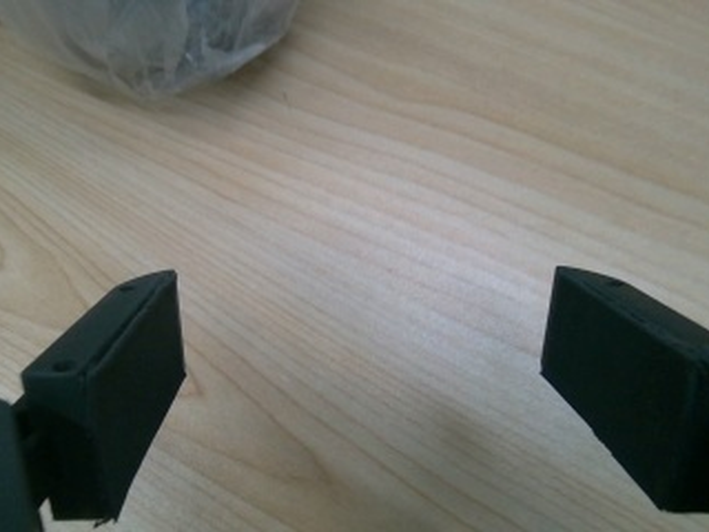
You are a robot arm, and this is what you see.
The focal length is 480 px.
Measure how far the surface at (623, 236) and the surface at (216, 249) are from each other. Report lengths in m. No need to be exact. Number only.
0.13

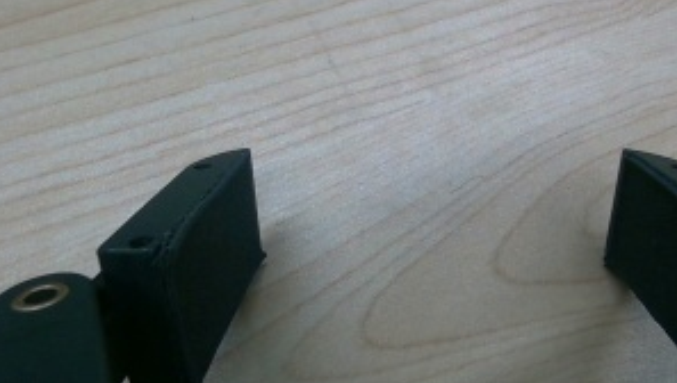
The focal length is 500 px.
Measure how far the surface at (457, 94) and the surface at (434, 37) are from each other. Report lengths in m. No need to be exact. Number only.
0.02

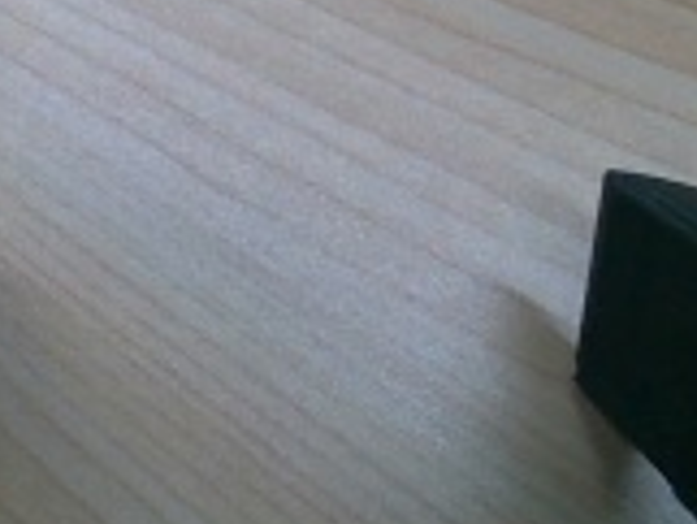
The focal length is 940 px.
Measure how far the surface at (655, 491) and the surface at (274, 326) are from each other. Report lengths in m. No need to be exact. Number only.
0.04

